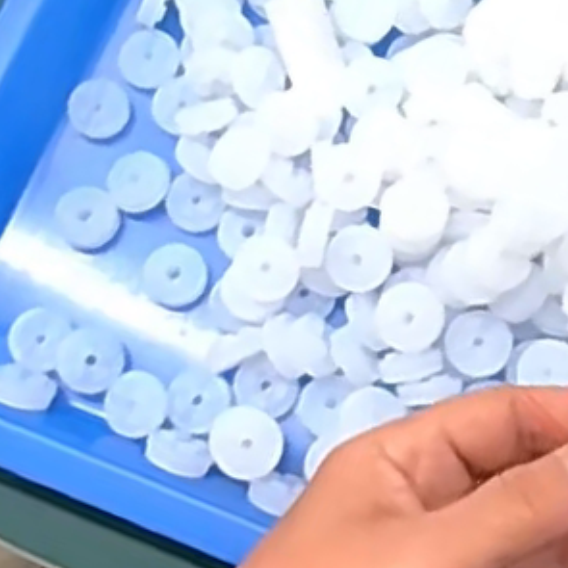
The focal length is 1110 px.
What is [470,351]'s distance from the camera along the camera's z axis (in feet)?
1.15

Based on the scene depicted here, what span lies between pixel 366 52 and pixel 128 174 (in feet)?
0.30

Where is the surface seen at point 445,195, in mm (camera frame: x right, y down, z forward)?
(51, -28, 347)

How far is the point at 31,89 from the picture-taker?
387 millimetres

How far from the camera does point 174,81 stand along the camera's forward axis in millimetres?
387

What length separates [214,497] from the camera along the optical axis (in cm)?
35.2

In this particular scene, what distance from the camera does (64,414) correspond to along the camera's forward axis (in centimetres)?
36.8

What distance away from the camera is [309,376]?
360 mm

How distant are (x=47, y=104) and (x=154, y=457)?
13.0 centimetres

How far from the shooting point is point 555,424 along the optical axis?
28.6cm

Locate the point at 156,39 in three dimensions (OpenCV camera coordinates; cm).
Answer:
(-4.5, -8.6, 39.3)

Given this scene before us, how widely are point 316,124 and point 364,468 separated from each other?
0.432 feet

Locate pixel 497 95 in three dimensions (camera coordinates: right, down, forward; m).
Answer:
(0.070, -0.062, 0.361)

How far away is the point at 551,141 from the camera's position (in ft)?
1.11

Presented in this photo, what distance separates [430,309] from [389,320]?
0.01m

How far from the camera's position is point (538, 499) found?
0.850 feet

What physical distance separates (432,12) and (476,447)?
0.16 m

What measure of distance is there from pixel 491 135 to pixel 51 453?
0.563 feet
